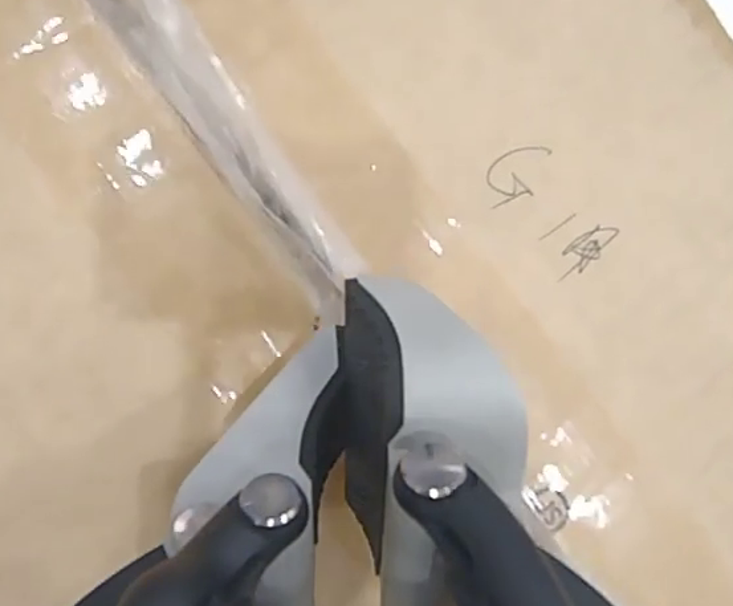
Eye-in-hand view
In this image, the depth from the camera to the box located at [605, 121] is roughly 15.0cm.
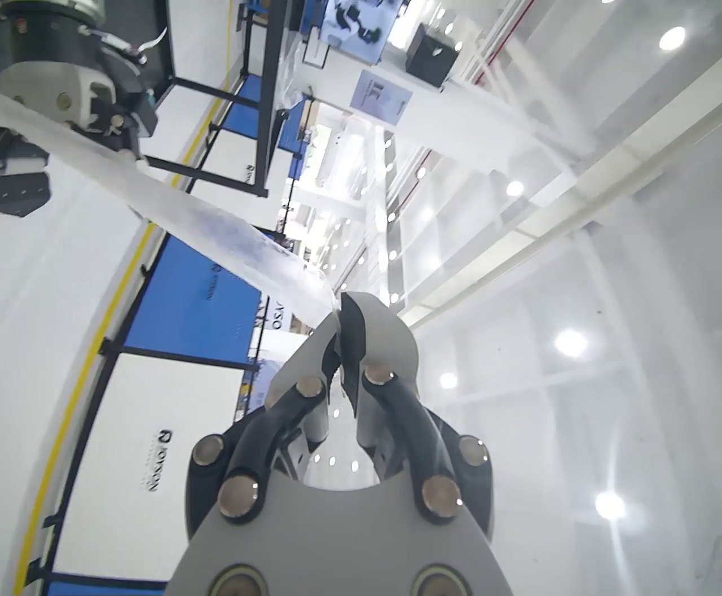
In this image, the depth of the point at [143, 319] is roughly 195.7cm.
